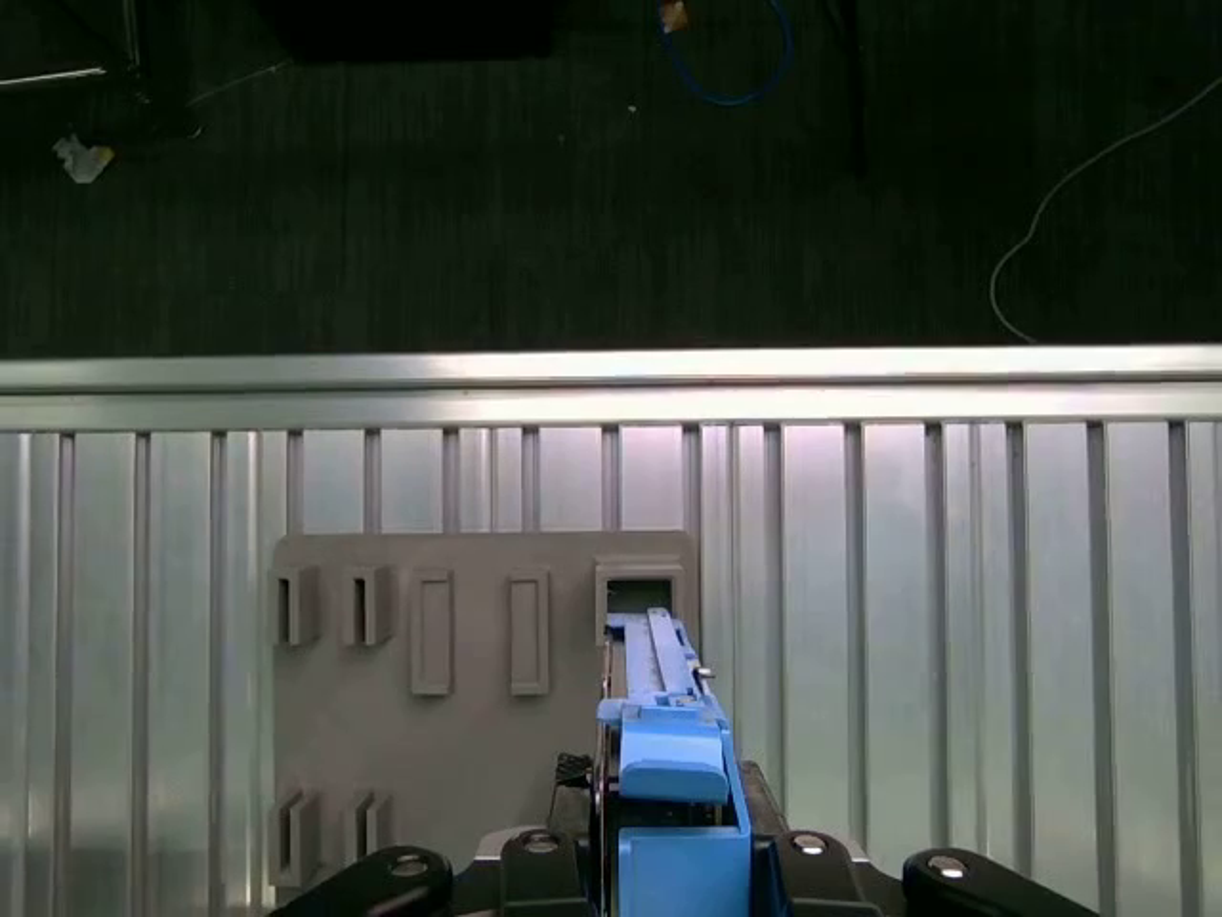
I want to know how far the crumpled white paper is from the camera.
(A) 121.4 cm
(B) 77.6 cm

A

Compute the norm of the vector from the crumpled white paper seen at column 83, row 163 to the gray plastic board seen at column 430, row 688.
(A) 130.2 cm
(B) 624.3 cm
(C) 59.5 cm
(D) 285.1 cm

A

